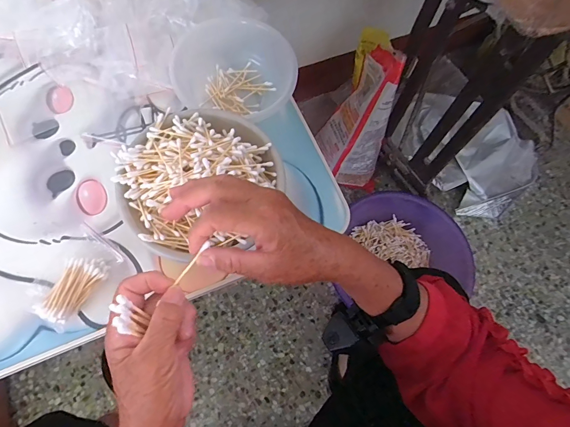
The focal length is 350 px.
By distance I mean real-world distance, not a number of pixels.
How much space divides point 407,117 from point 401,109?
43mm

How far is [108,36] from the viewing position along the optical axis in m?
0.509

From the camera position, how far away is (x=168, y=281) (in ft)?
0.912

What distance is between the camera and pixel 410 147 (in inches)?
42.01

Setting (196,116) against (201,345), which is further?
(201,345)

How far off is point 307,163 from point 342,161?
0.470 metres

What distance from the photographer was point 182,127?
41.4cm

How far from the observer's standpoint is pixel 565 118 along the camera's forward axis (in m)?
1.150

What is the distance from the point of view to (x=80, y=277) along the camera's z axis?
399mm

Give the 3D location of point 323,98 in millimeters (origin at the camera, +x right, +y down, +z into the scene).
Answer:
(127, -380, 1148)

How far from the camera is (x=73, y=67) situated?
0.511 meters

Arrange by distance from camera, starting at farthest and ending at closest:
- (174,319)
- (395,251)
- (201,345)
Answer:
1. (395,251)
2. (201,345)
3. (174,319)

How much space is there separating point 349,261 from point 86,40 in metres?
0.501

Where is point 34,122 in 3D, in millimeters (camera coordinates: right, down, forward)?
(-359, -130, 496)

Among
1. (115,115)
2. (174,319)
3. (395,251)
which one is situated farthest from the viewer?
(395,251)

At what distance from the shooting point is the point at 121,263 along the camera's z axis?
1.409ft

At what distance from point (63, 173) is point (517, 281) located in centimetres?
114.5

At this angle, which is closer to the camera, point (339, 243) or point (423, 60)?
point (339, 243)

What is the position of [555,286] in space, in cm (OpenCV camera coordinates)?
(79.2, 21.5, 101.5)

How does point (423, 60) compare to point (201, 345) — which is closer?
point (423, 60)

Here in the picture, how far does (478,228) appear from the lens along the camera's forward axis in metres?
1.073

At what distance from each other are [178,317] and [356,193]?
86.9 cm

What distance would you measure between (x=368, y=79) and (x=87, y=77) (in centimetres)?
61.2
